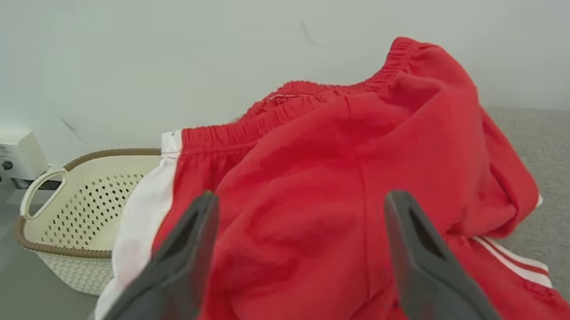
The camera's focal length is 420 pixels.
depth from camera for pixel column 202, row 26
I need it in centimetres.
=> ~53.9 centimetres
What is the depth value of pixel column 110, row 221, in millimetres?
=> ~717 millimetres
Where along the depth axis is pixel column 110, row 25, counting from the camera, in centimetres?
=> ~56.2 centimetres
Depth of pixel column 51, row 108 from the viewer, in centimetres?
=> ~66.2 centimetres
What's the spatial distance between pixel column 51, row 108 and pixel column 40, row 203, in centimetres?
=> ~15.2 centimetres
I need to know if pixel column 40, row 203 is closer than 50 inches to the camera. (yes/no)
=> yes
